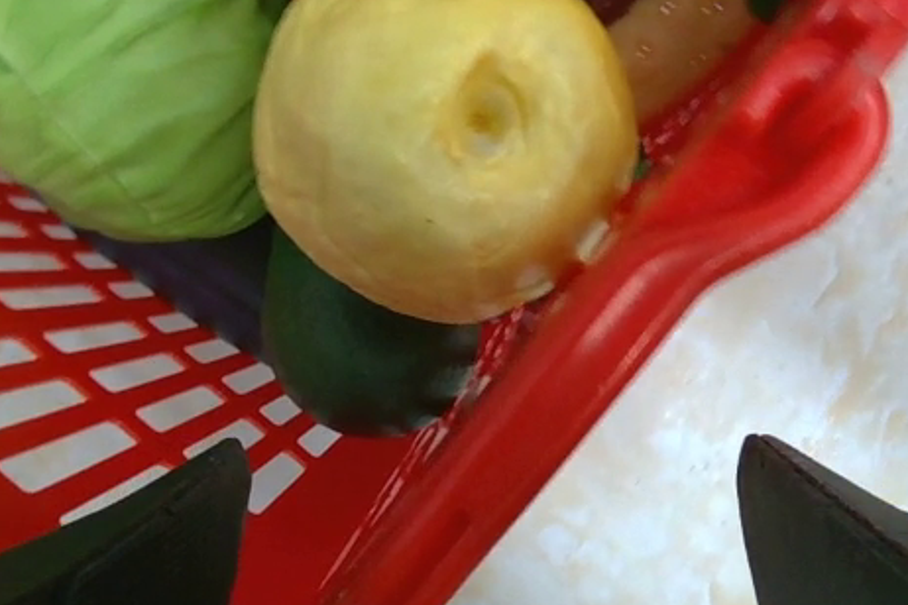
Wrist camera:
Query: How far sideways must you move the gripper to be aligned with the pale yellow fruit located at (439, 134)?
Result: 0.9 centimetres left
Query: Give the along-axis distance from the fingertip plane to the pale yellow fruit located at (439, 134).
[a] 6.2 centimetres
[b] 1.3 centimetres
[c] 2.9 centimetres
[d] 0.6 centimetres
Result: c
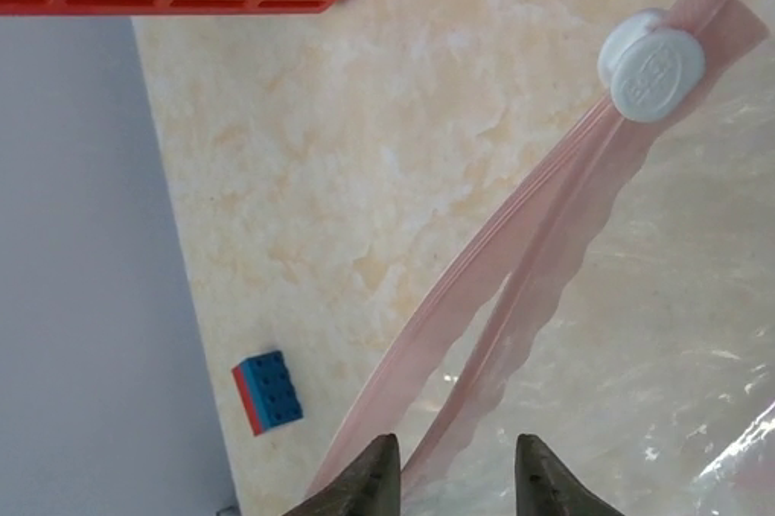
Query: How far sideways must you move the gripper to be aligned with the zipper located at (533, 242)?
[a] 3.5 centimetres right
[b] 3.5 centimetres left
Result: a
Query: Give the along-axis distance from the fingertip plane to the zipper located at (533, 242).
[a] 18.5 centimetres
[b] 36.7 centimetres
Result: a
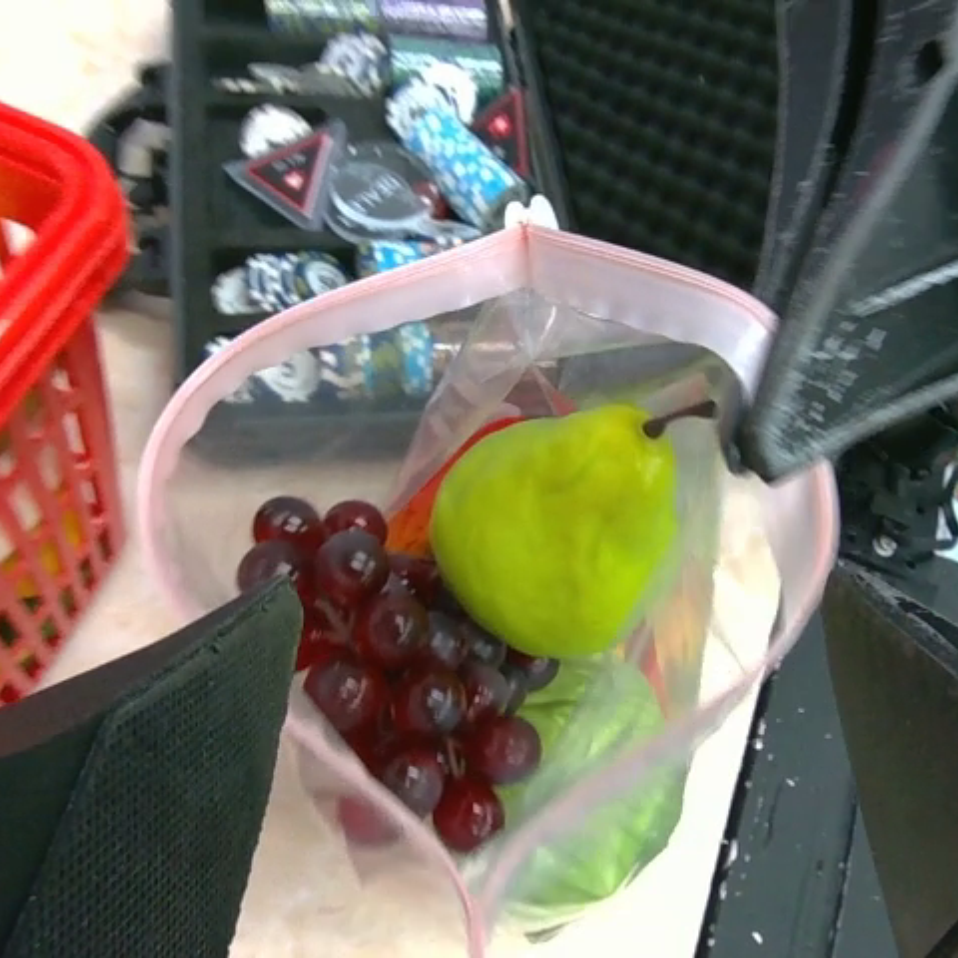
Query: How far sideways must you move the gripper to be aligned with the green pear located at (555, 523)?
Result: 0.3 centimetres left
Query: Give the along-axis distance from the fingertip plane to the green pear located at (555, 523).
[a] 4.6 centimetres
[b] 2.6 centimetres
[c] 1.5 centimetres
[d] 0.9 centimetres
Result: a
